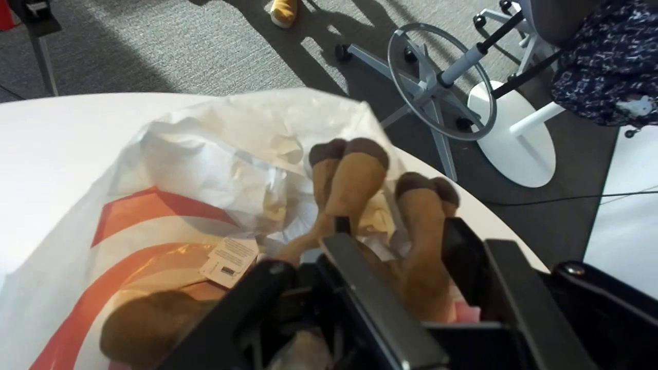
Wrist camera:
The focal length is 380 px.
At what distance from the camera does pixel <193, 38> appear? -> 1.26 metres
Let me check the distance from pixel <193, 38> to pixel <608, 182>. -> 2.24 metres
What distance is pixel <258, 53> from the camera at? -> 1.36 metres
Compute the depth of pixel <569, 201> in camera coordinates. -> 1.91 metres
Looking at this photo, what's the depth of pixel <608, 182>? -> 2.12 metres
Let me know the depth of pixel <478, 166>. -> 1.69 metres
